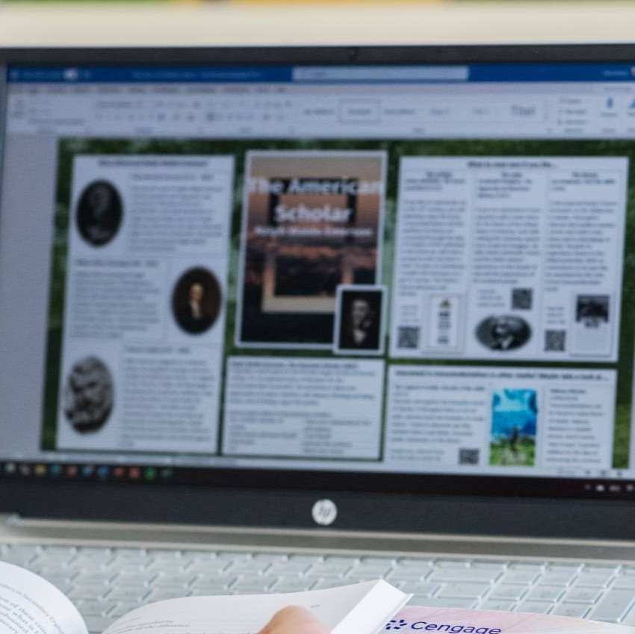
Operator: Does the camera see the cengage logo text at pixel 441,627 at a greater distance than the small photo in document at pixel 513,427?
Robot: nope
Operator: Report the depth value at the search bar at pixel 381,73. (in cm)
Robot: The camera is 71.5 cm from the search bar at pixel 381,73.
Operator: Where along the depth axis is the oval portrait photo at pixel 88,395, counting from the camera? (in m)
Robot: Its depth is about 0.725 m.
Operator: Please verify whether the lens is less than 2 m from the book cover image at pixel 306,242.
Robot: yep
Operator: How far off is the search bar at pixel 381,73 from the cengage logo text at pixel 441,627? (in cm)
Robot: I get 27.8 cm.
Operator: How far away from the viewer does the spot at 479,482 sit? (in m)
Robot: 0.690 m, roughly.
